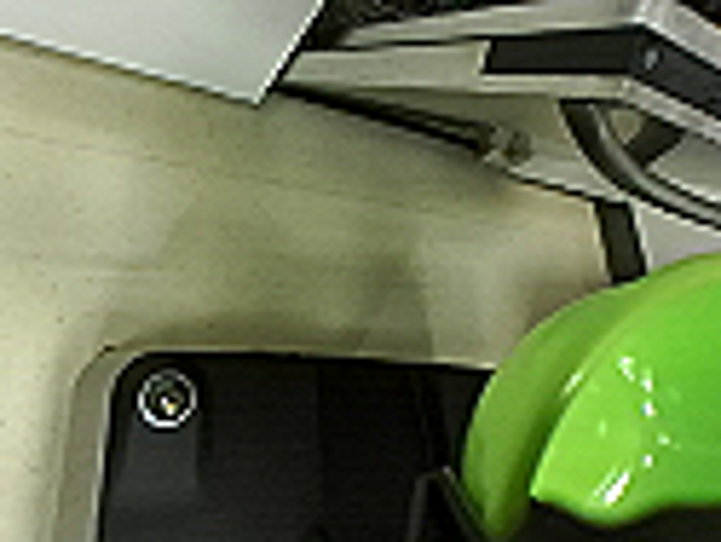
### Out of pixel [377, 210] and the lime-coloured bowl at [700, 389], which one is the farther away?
Pixel [377, 210].

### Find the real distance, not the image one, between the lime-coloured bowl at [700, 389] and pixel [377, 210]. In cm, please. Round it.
101 centimetres.

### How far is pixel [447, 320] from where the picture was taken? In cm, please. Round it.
116 centimetres.

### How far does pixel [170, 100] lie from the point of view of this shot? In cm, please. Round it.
96 centimetres.

